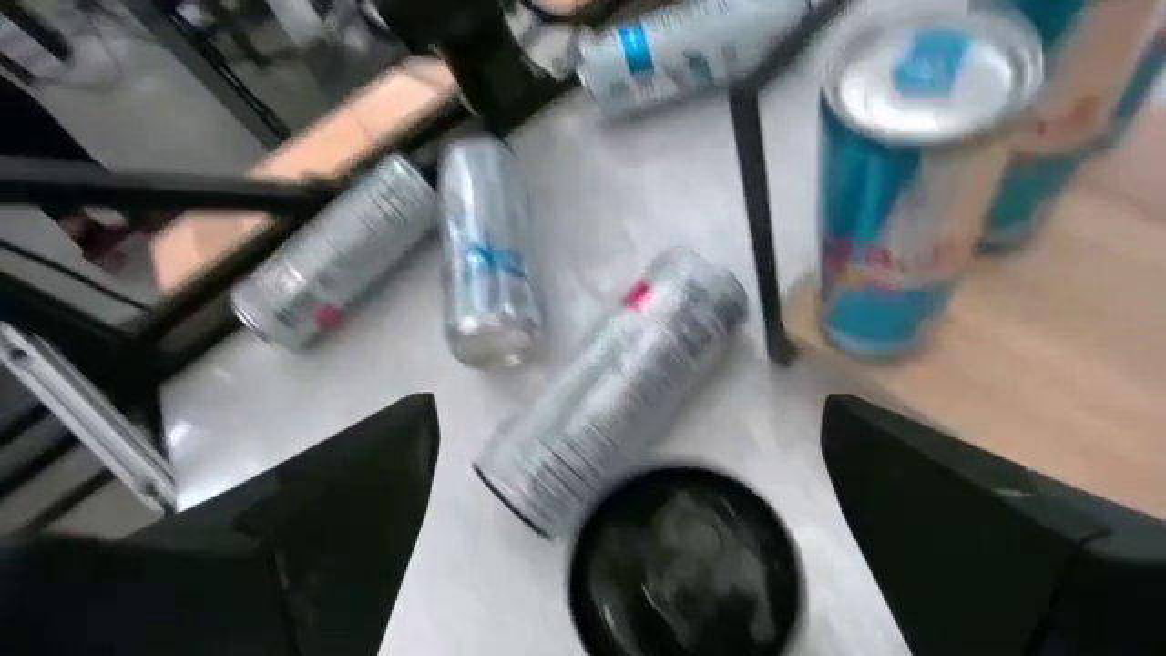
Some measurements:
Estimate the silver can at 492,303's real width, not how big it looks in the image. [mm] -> It's about 48 millimeters across.
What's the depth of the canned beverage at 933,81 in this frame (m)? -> The camera is 0.157 meters from the canned beverage at 933,81.
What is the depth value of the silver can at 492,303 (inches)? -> Close to 12.9 inches.
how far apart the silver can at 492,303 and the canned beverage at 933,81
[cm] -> Around 22.9 centimeters.
